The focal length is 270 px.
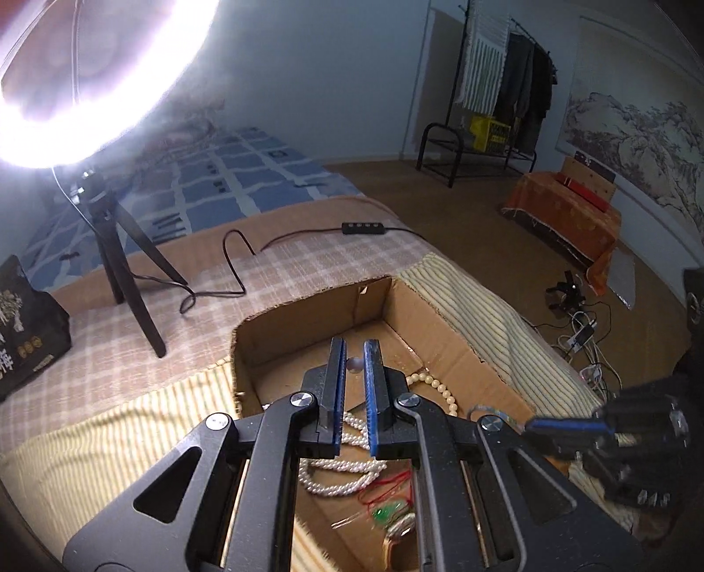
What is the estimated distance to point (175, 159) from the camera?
0.746m

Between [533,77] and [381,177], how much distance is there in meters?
1.579

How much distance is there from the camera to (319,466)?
173mm

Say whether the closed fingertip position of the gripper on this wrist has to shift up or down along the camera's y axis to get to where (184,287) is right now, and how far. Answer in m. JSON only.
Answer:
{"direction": "up", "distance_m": 0.023}

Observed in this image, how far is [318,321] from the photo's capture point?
0.249 meters

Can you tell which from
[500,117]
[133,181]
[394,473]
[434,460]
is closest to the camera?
[434,460]

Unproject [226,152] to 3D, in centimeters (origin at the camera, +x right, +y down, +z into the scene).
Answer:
(-44.9, -44.8, 81.6)

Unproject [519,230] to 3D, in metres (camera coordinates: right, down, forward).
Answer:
(0.932, -0.265, 1.302)

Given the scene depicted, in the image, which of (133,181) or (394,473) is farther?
(133,181)

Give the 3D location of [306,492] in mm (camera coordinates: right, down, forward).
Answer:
(-34, 158, 152)

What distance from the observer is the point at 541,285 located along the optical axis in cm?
95.1

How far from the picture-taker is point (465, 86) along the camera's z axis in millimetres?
1309

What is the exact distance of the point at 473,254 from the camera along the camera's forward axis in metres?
1.056

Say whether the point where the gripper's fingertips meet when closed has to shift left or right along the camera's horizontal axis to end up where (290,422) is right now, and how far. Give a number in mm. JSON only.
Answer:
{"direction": "left", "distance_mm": 18}

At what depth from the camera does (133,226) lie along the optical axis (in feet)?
0.715

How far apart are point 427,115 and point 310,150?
101.1 centimetres

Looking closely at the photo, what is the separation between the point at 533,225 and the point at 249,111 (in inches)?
67.65

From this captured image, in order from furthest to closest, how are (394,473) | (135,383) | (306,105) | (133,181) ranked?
(306,105) → (133,181) → (135,383) → (394,473)

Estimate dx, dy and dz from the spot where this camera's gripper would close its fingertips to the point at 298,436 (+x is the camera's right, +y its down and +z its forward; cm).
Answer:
(-1.6, 1.1, -6.3)

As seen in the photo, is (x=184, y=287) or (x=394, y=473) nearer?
(x=394, y=473)

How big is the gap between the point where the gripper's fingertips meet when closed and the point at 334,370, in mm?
36

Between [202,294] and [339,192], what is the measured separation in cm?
38.8

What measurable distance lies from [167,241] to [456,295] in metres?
0.476

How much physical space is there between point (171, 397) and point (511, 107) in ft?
8.047

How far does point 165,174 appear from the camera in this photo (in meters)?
0.650

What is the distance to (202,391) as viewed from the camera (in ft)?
0.683

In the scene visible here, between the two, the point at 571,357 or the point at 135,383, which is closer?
the point at 135,383
